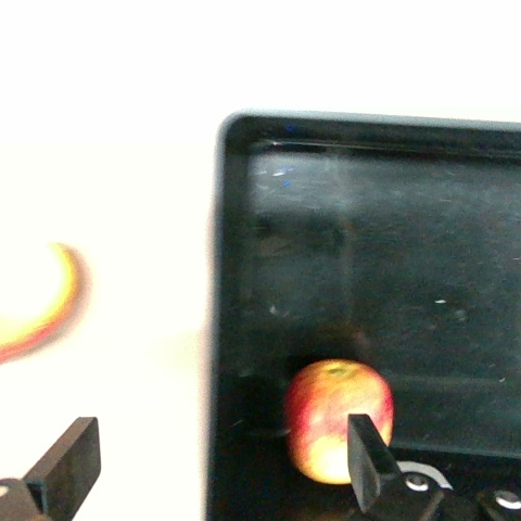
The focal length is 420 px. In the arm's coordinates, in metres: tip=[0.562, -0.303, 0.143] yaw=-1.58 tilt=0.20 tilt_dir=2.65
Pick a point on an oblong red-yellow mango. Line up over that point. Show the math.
Oblong red-yellow mango: at (11, 306)
Going straight down, the gripper lands at: (257, 294)
Gap right in the image ≈ -0.156 m
Gap up in the image ≈ 0.009 m (measured parallel to the ground, though from here the point appears below the landing spot)
Image right, in the arm's axes = (cos(yaw), sin(yaw)) = (cos(-1.58), sin(-1.58)) = (-0.009, -1.000)
Image up, in the arm's axes = (-sin(yaw), cos(yaw)) = (1.000, -0.009)
Move = gap right · image right + gap up · image up = -0.156 · (-0.009, -1.000) + 0.009 · (1.000, -0.009) = (0.010, 0.156) m
Goal = tip + move = (0.562, -0.303) + (0.010, 0.156) = (0.572, -0.147) m
Length of the move = √(0.010² + 0.156²) = 0.156 m
Lined up before moving (within 0.02 m)? 0.156 ≥ 0.02, so no
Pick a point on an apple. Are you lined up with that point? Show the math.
Apple: at (331, 390)
Going straight down, the gripper lands at: (257, 294)
Gap right in the image ≈ 0.051 m
Gap up in the image ≈ -0.047 m
Image right, in the arm's axes = (cos(yaw), sin(yaw)) = (cos(-1.58), sin(-1.58)) = (-0.009, -1.000)
Image up, in the arm's axes = (-sin(yaw), cos(yaw)) = (1.000, -0.009)
Move = gap right · image right + gap up · image up = 0.051 · (-0.009, -1.000) + (-0.047) · (1.000, -0.009) = (-0.047, -0.051) m
Goal = tip + move = (0.562, -0.303) + (-0.047, -0.051) = (0.515, -0.354) m
Length of the move = √((-0.047)² + (-0.051)²) = 0.069 m
Lined up (within 0.02 m)? 0.069 ≥ 0.02, so no
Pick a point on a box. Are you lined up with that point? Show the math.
Box: at (420, 250)
Going straight down, the gripper lands at: (257, 294)
Gap right in the image ≈ 0.115 m
Gap up in the image ≈ 0.033 m
Image right, in the arm's axes = (cos(yaw), sin(yaw)) = (cos(-1.58), sin(-1.58)) = (-0.009, -1.000)
Image up, in the arm's axes = (-sin(yaw), cos(yaw)) = (1.000, -0.009)
Move = gap right · image right + gap up · image up = 0.115 · (-0.009, -1.000) + 0.033 · (1.000, -0.009) = (0.032, -0.115) m
Goal = tip + move = (0.562, -0.303) + (0.032, -0.115) = (0.594, -0.418) m
Length of the move = √(0.032² + (-0.115)²) = 0.119 m
Lined up (within 0.02 m)? 0.119 ≥ 0.02, so no
